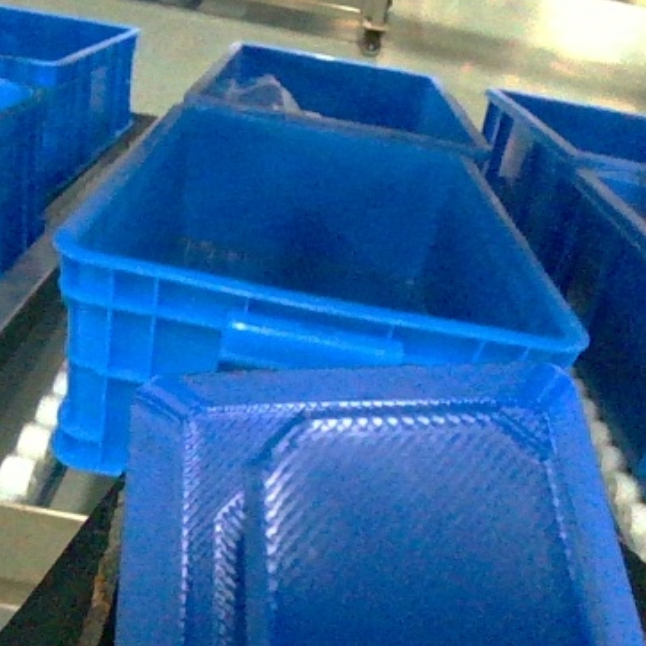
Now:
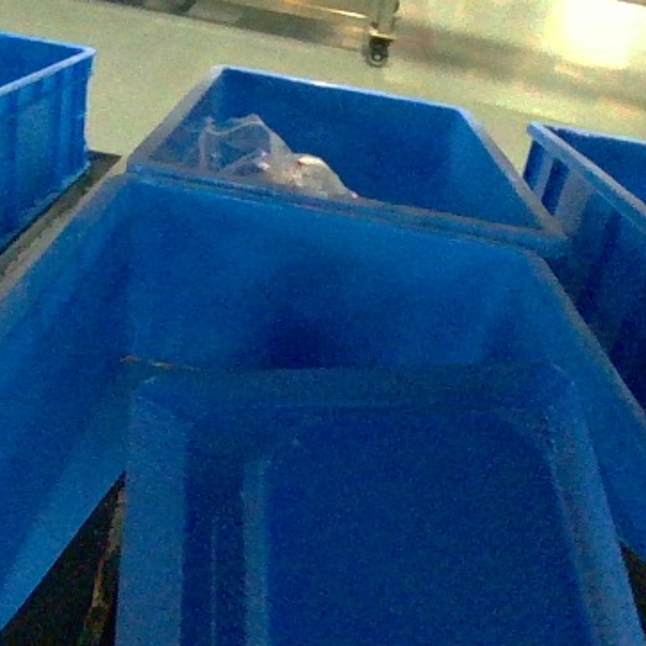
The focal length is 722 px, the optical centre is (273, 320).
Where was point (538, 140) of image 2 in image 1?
[492, 100]
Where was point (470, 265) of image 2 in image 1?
[424, 166]
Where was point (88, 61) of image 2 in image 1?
[134, 38]
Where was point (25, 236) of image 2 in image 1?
[94, 167]
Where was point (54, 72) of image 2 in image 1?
[114, 43]
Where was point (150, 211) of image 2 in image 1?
[201, 129]
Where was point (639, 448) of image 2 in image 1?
[507, 238]
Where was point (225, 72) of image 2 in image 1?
[243, 47]
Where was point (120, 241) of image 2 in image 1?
[182, 148]
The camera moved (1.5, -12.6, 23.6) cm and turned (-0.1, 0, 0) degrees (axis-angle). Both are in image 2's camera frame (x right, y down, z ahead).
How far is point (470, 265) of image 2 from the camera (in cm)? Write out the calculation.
Match in image 1: (424, 166)
Lens distortion: small
Without the rotation = (424, 166) rotated by (0.1, 0, 0) degrees = (424, 165)
Parallax in y = 165 - 265 = -100 px
Pixels from centre = 165 - 320 = -155 px
Depth = (focal length * move down - pixels from centre * move ahead) / parallax = (722 * (-12.6) - (-155) * 23.6) / (-100) = (-9097.2 - (-3658)) / (-100) = -5439.2 / (-100) = 54.4 cm
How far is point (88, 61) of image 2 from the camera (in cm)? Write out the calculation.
Match in image 1: (134, 38)
Lens distortion: small
Without the rotation = (134, 38) rotated by (0.1, 0, 0) degrees = (134, 37)
Parallax in x = 134 - 88 = 46 px
Pixels from centre = 134 - 273 = -139 px
Depth = (focal length * move right - pixels from centre * move ahead) / parallax = (722 * 1.5 - (-139) * 23.6) / 46 = (1083 - (-3280.4)) / 46 = 4363.4 / 46 = 94.9 cm
